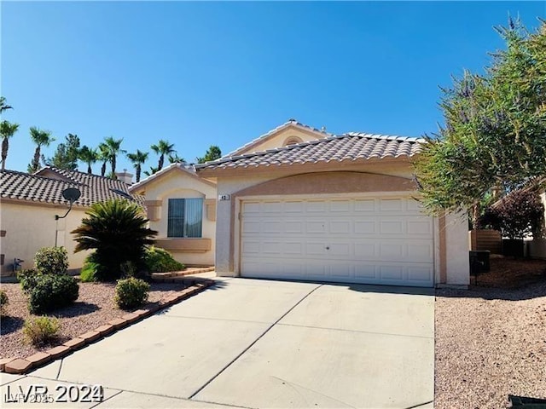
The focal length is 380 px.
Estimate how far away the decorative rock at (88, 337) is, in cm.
635.2
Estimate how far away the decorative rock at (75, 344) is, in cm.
604.7
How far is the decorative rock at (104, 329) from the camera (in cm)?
666.2
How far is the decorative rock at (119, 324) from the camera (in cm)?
700.8
